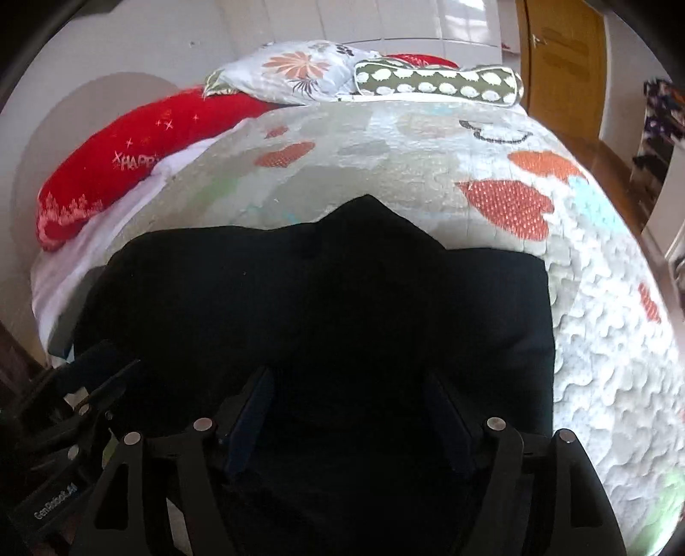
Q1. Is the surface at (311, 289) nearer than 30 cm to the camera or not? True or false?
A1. True.

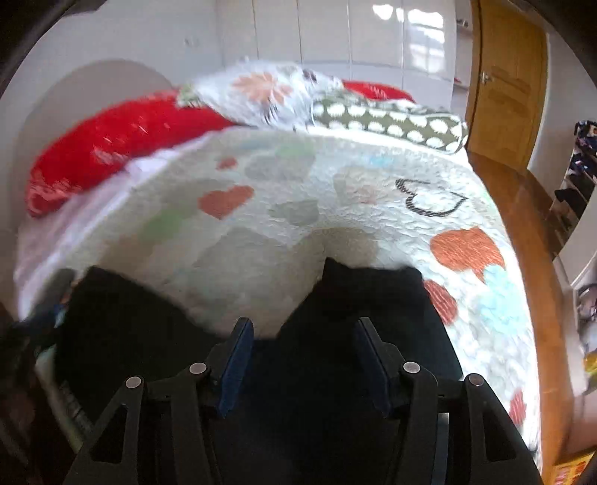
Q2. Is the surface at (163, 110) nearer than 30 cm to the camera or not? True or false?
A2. False.

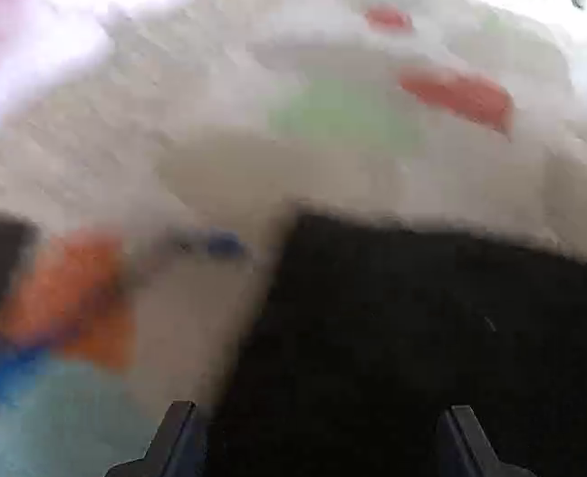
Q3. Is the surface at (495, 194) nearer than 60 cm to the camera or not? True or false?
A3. True.

